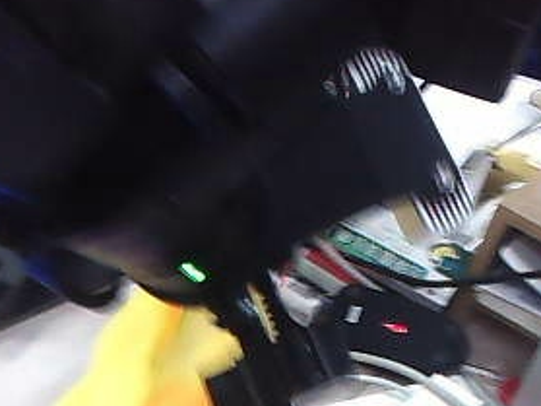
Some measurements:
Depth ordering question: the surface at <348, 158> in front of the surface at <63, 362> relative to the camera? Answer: Yes
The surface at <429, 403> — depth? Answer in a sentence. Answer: The camera's distance to the surface at <429, 403> comes out to 636mm.
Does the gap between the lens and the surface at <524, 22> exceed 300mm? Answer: Yes
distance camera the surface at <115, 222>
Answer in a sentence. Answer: The distance from the camera to the surface at <115, 222> is 253mm.
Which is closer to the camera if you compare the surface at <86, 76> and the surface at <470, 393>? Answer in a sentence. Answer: Between the surface at <86, 76> and the surface at <470, 393>, the one closer to the camera is the surface at <86, 76>.
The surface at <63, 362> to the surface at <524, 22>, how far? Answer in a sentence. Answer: The direct distance between the surface at <63, 362> and the surface at <524, 22> works out to 426mm.
